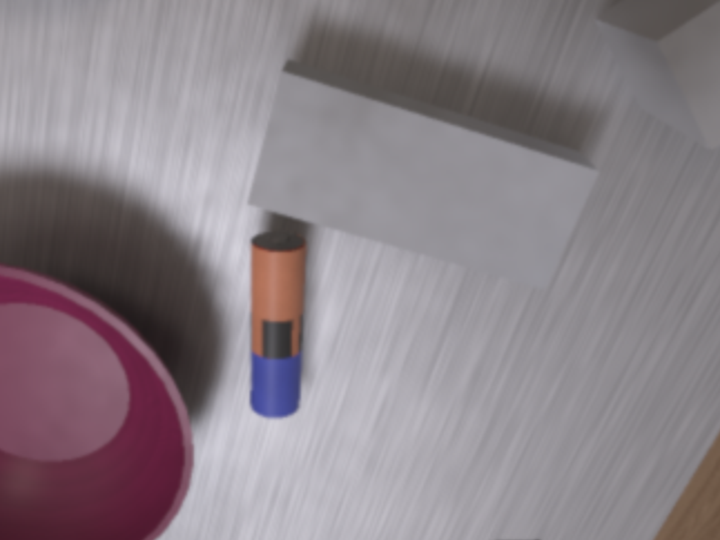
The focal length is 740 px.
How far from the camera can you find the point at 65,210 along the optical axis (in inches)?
9.82

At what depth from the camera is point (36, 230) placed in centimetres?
25.2

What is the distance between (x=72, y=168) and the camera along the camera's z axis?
24.4cm

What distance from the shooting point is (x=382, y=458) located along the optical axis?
29.3cm

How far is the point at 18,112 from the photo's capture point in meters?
0.236

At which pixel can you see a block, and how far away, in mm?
(417, 177), 223 mm

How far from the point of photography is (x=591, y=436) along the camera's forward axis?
0.290 meters

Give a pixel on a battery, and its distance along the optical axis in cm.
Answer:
(277, 322), 24.7 cm

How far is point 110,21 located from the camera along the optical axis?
0.225 meters

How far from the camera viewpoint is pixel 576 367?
10.89 inches
